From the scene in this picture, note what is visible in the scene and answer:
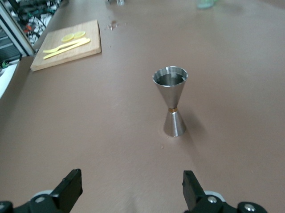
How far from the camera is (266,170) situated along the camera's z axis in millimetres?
233

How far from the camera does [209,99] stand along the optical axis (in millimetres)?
346

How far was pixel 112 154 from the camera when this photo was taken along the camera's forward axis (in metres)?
0.296

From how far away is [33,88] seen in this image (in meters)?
0.498

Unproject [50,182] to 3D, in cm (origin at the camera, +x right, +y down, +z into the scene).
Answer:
(-15.2, 12.1, 27.8)

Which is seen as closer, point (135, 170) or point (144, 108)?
point (135, 170)

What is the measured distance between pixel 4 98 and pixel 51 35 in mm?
408

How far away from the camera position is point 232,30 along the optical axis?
537 mm

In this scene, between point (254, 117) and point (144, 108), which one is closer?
point (254, 117)

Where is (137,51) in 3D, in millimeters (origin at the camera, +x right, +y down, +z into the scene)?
(-20, -180, 547)

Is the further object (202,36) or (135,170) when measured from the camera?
(202,36)

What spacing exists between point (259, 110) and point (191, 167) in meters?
0.167

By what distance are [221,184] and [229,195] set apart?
0.015 meters

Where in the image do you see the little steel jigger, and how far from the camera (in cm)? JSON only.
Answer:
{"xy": [170, 101], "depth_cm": 24.7}

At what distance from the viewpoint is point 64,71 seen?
1.769 ft

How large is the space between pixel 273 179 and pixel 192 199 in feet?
0.571

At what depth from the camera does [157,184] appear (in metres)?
0.247

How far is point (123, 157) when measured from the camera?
288 millimetres
